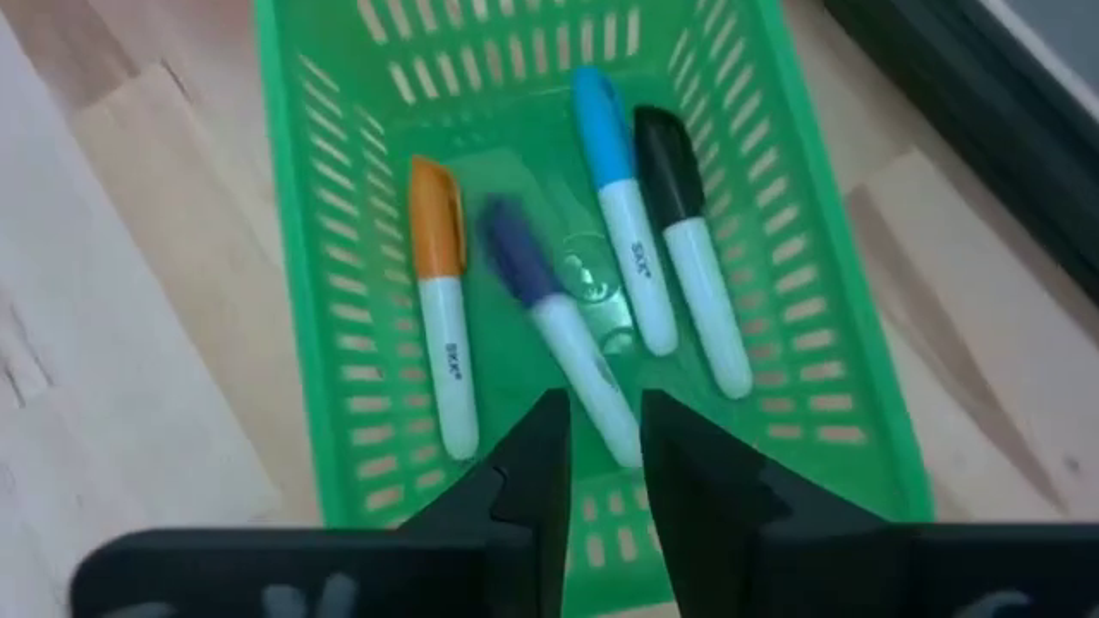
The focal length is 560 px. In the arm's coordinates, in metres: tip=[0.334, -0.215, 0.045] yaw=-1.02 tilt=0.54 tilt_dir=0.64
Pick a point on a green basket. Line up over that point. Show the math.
Green basket: at (402, 78)
Going straight down, the gripper lands at: (598, 408)
Gap right in the image ≈ -0.056 m
Gap up in the image ≈ 0.094 m
Image right, in the arm's axes = (cos(yaw), sin(yaw)) = (cos(-1.02), sin(-1.02)) = (0.523, -0.852)
Image up, in the arm's axes = (-sin(yaw), cos(yaw)) = (0.852, 0.523)
Move = gap right × image right + gap up × image up = -0.056 × (0.523, -0.852) + 0.094 × (0.852, 0.523) = (0.051, 0.097) m
Goal = tip + move = (0.334, -0.215) + (0.051, 0.097) = (0.385, -0.118) m
Distance to move = √(0.051² + 0.097²) = 0.110 m
Lined up to begin with (within 0.02 m)? 0.110 ≥ 0.02, so no
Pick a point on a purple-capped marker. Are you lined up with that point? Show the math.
Purple-capped marker: at (512, 248)
Going straight down, the gripper lands at: (598, 408)
Gap right in the image ≈ -0.025 m
Gap up in the image ≈ 0.047 m
Image right, in the arm's axes = (cos(yaw), sin(yaw)) = (cos(-1.02), sin(-1.02)) = (0.523, -0.852)
Image up, in the arm's axes = (-sin(yaw), cos(yaw)) = (0.852, 0.523)
Move = gap right × image right + gap up × image up = -0.025 × (0.523, -0.852) + 0.047 × (0.852, 0.523) = (0.027, 0.046) m
Goal = tip + move = (0.334, -0.215) + (0.027, 0.046) = (0.361, -0.169) m
Distance to move = √(0.027² + 0.046²) = 0.053 m
Lined up (within 0.02 m)? 0.053 ≥ 0.02, so no
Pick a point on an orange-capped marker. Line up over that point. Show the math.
Orange-capped marker: at (433, 186)
Going straight down, the gripper lands at: (598, 408)
Gap right in the image ≈ -0.047 m
Gap up in the image ≈ 0.064 m
Image right, in the arm's axes = (cos(yaw), sin(yaw)) = (cos(-1.02), sin(-1.02)) = (0.523, -0.852)
Image up, in the arm's axes = (-sin(yaw), cos(yaw)) = (0.852, 0.523)
Move = gap right × image right + gap up × image up = -0.047 × (0.523, -0.852) + 0.064 × (0.852, 0.523) = (0.030, 0.074) m
Goal = tip + move = (0.334, -0.215) + (0.030, 0.074) = (0.364, -0.141) m
Distance to move = √(0.030² + 0.074²) = 0.080 m
Lined up to begin with (within 0.02 m)? 0.080 ≥ 0.02, so no
